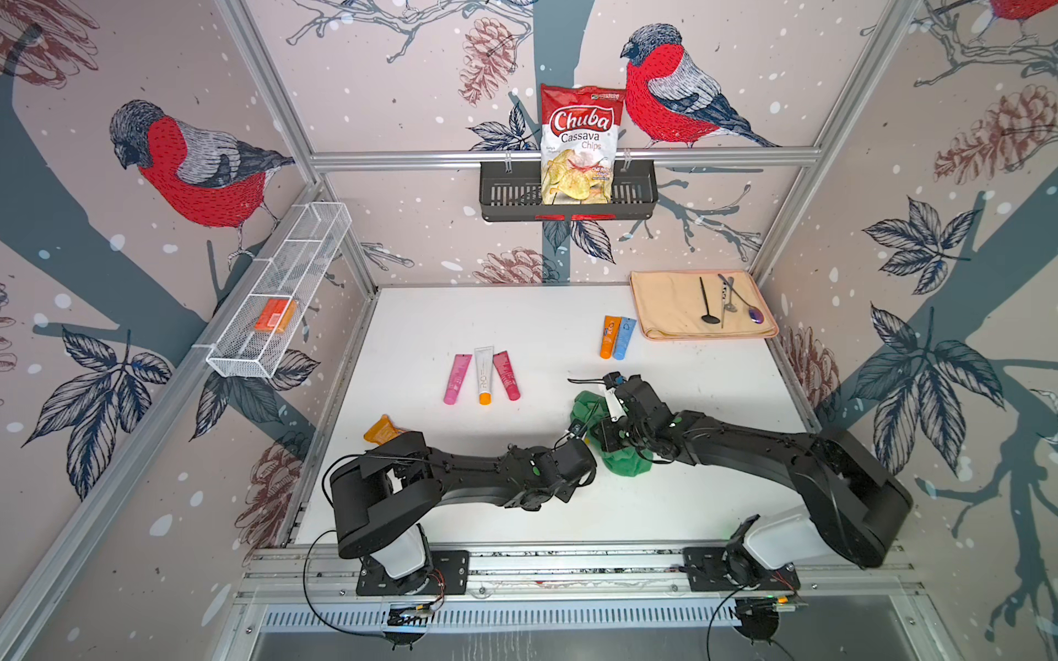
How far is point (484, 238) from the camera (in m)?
1.16
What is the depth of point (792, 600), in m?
0.71
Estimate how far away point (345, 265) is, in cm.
116.1
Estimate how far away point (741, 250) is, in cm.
122.4
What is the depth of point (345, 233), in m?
0.93
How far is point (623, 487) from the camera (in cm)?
85.0
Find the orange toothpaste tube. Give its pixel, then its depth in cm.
(610, 331), 109.9 cm
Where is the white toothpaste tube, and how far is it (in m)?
(484, 355), 1.057 m
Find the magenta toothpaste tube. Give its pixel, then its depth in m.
(462, 361), 1.055 m
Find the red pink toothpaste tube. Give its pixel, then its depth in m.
(501, 359), 1.051 m
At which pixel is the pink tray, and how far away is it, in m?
(711, 304), 1.181 m
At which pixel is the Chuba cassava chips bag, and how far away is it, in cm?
(579, 125), 86.3 cm
